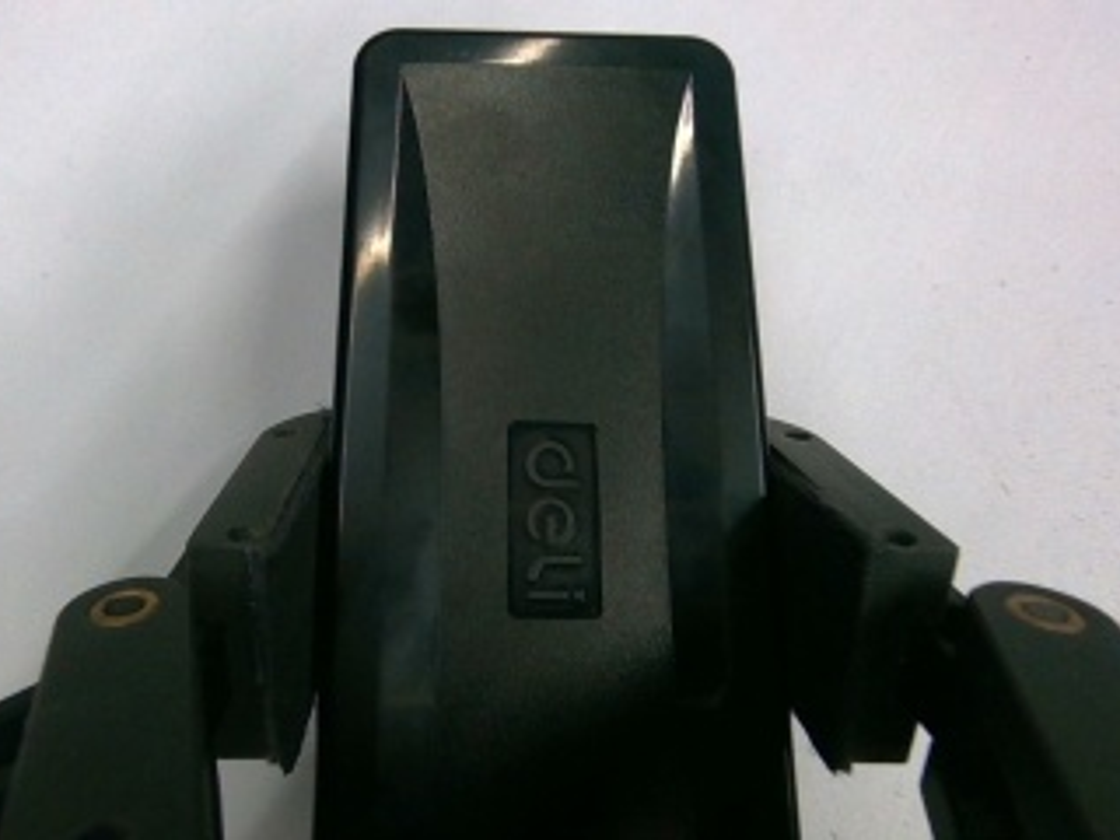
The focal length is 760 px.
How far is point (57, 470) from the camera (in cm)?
12.1
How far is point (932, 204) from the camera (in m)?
0.133
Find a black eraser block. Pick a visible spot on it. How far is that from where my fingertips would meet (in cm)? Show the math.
Where the fingertips would meet: at (530, 470), depth ≈ 11.4 cm
Black eraser block: at (547, 435), depth ≈ 7.8 cm
Ahead = object depth − fingertip depth = 7.8 − 11.4 = -3.6 cm
Right of the fingertips ≈ -0.1 cm
Down from the fingertips ≈ -0.6 cm
Total distance = √(ahead² + right² + down²) = √((-3.6)² + (-0.1)² + (-0.6)²) = 3.7 cm
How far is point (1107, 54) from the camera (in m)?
0.141
